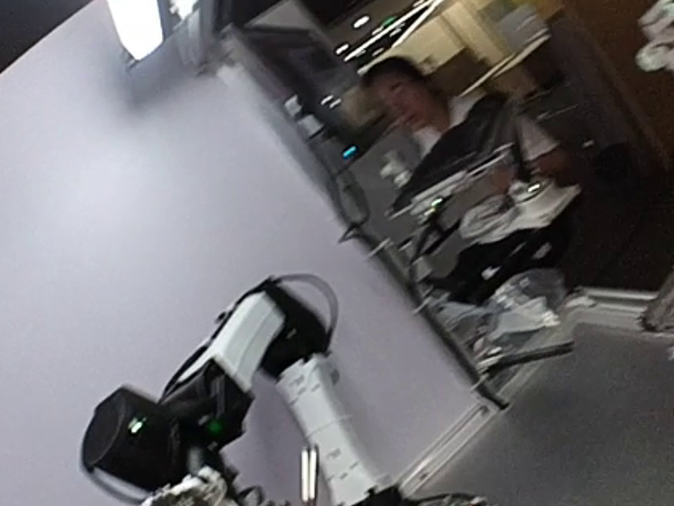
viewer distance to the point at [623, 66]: 244 centimeters
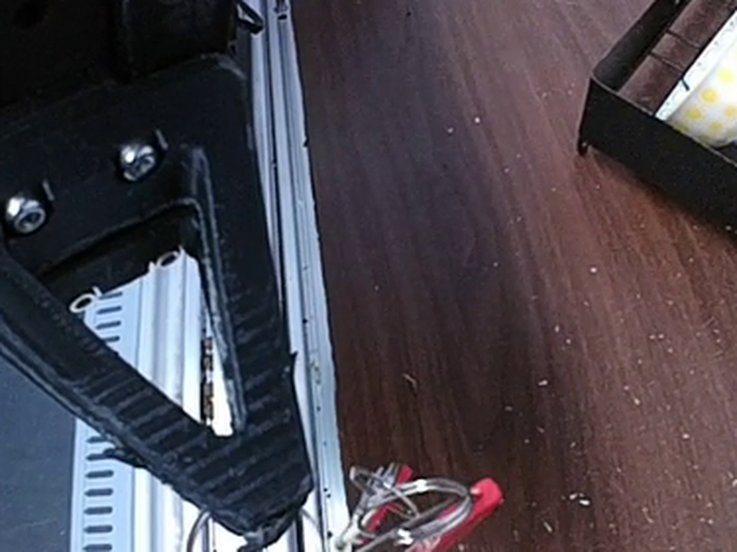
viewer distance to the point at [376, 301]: 40 centimeters
